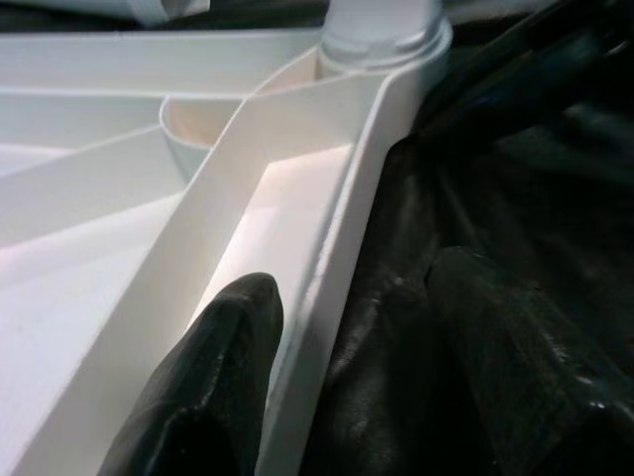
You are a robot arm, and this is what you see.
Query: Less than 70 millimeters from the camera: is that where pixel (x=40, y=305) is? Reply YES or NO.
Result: NO.
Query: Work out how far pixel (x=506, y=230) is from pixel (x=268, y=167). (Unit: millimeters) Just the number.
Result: 99
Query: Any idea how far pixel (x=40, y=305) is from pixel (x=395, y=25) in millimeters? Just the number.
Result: 178
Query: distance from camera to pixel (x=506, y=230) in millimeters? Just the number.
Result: 136
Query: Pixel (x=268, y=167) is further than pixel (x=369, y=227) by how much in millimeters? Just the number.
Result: 35
